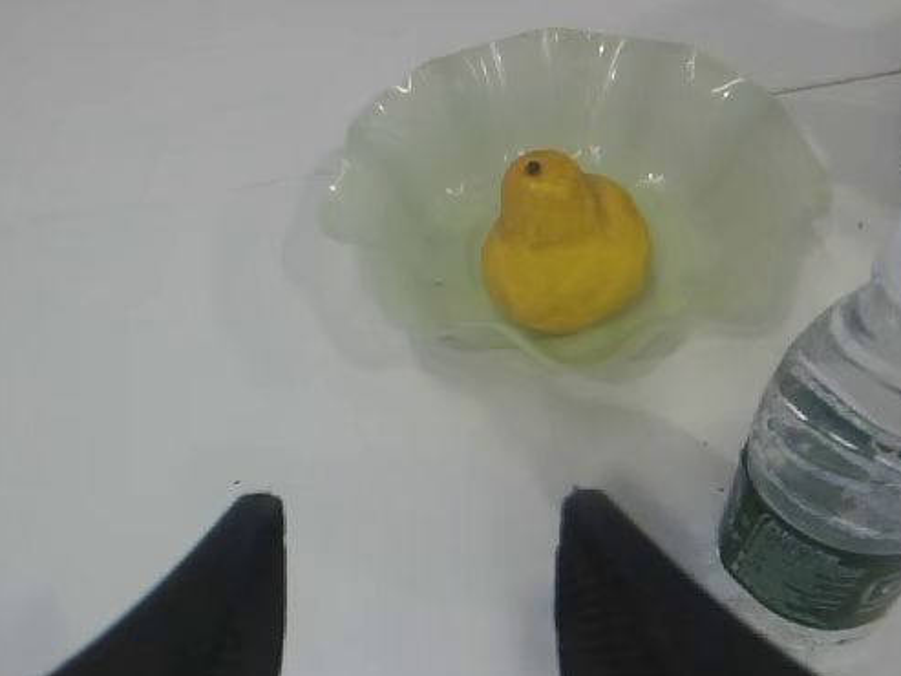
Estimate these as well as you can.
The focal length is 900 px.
required lateral move for the yellow pear near column 561, row 243: right
gripper approach offset of the yellow pear near column 561, row 243 (m): 0.254
